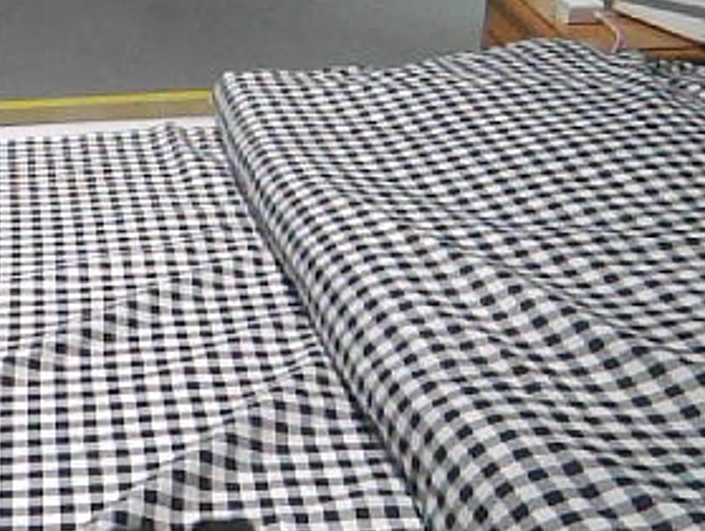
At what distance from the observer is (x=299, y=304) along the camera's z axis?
3.560 ft

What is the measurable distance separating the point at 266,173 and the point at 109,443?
0.390 meters

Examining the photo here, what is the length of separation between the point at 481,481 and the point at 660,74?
770 mm

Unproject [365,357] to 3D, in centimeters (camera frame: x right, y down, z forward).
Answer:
(0.9, 6.8, 92.1)

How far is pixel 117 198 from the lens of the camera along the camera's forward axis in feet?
4.207

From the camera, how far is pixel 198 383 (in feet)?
3.162

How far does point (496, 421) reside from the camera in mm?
797

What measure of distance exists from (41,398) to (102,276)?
204mm

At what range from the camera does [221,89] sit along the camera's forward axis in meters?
1.415

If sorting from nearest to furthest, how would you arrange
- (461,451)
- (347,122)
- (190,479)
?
1. (461,451)
2. (190,479)
3. (347,122)

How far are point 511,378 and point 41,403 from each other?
1.155 ft

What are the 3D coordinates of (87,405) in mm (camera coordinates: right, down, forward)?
(-201, 107, 931)

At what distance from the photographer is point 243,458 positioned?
2.884 feet

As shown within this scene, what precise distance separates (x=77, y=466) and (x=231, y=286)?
289 mm

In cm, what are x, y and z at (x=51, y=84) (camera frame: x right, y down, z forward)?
(-77.6, -47.1, 317.8)

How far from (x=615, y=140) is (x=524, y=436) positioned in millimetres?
506

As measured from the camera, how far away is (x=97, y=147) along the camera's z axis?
1.413m

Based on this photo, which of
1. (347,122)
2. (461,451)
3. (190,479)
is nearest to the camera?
(461,451)

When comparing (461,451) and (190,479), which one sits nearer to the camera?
(461,451)

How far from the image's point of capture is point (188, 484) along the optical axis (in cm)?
84.2

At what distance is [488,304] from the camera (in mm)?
939
